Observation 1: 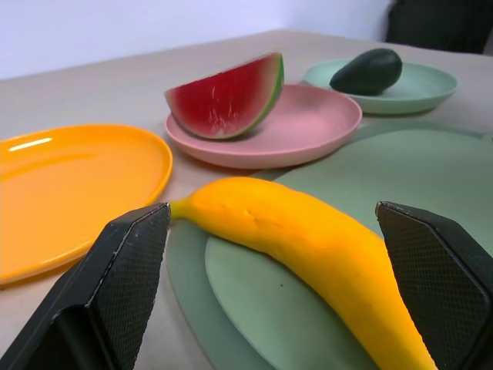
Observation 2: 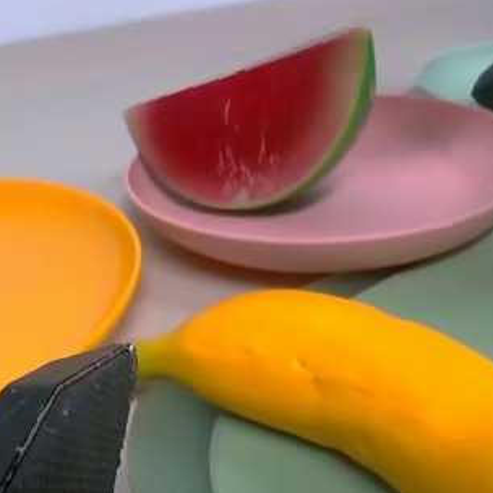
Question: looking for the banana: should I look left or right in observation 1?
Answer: right

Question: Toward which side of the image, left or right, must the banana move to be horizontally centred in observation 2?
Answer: left

